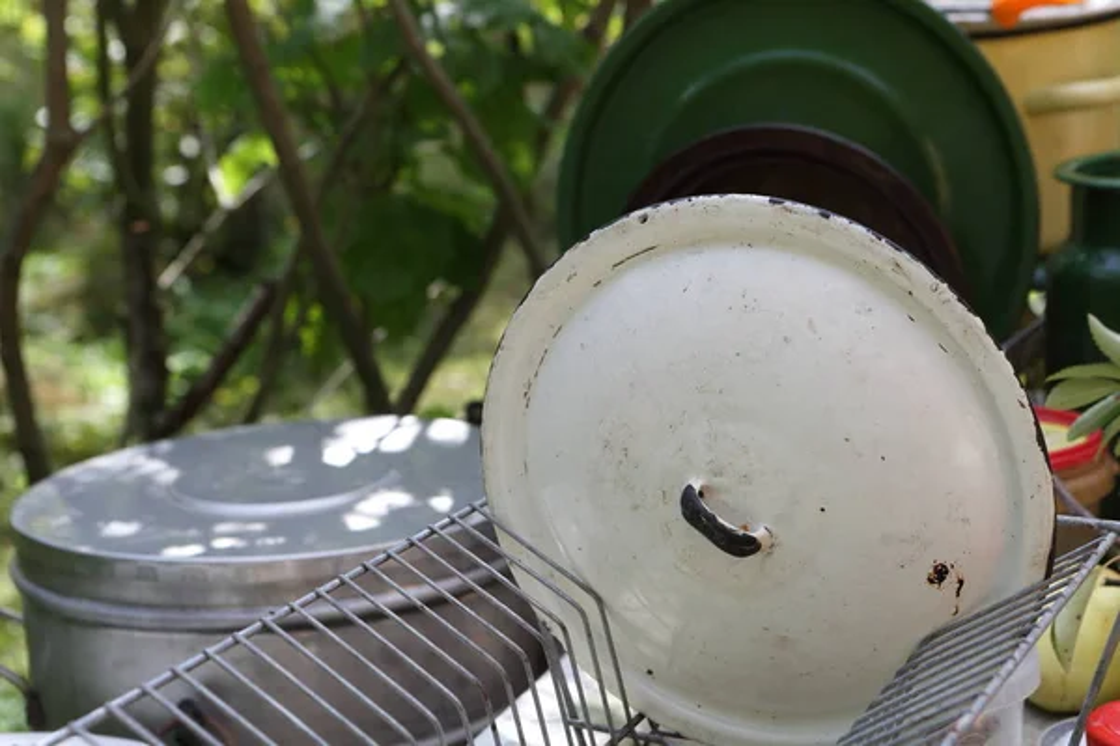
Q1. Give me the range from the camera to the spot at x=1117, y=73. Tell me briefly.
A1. About 1.74 meters from the camera.

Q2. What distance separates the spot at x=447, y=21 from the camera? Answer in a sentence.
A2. That's 2.06 meters.

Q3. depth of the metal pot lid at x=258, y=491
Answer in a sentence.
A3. The camera is 1.53 meters from the metal pot lid at x=258, y=491.

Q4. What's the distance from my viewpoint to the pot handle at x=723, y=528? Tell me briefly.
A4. Close to 1.16 meters.

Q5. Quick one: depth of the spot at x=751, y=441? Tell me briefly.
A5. 1.17 meters or so.

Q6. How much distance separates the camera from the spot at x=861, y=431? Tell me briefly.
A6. Close to 1.15 meters.

